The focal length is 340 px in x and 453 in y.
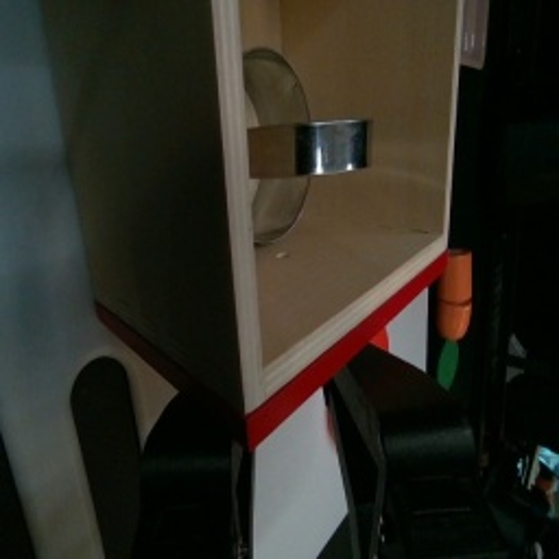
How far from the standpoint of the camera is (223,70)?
5.6 centimetres

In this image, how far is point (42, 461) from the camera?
0.131 metres

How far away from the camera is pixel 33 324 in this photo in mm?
124

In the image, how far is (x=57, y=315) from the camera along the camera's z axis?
12.9cm

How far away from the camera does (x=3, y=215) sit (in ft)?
0.374

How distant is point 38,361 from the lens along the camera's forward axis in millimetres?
126

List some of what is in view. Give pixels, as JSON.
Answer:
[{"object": "open drawer", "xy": [328, 263]}, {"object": "round metal cutter", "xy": [306, 149]}]

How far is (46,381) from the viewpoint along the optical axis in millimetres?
129

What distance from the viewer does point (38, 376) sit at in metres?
0.127
